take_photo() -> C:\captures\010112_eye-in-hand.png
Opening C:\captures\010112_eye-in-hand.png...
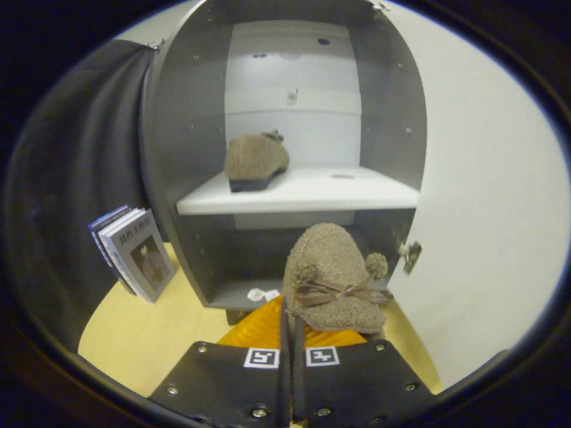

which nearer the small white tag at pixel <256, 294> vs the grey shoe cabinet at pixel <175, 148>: the grey shoe cabinet
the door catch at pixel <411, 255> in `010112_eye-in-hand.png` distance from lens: 24.9 centimeters
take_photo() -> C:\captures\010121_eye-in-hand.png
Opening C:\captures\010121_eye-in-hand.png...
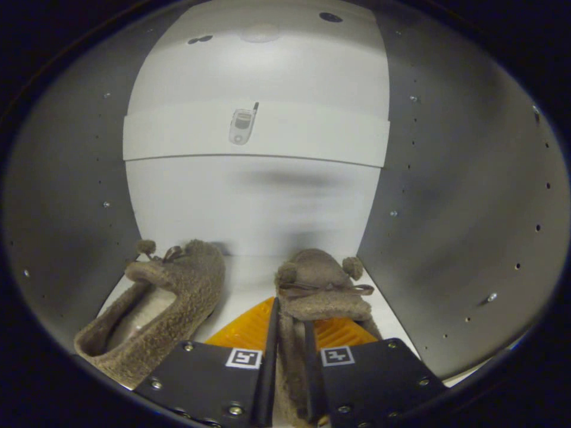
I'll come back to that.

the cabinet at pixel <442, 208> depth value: 11.8 centimeters
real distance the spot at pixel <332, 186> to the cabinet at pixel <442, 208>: 13.2 centimeters
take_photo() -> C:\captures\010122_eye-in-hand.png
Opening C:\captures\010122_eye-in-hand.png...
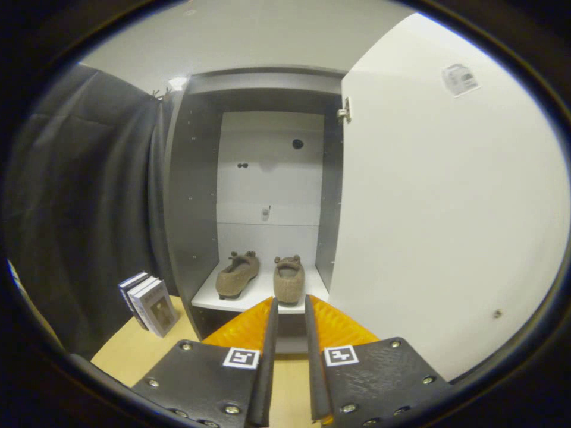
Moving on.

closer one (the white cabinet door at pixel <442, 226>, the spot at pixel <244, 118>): the white cabinet door at pixel <442, 226>
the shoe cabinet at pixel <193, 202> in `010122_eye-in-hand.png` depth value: 45.0 centimeters
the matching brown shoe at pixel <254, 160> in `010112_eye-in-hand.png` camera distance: 22.2 centimeters
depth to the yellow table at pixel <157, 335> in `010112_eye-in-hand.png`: 29.3 centimeters
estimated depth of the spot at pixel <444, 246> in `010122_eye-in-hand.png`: 12.3 centimeters
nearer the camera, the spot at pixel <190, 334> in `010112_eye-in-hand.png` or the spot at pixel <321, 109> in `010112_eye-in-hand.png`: the spot at pixel <190, 334> in `010112_eye-in-hand.png`
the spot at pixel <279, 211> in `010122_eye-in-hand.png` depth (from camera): 64.2 centimeters
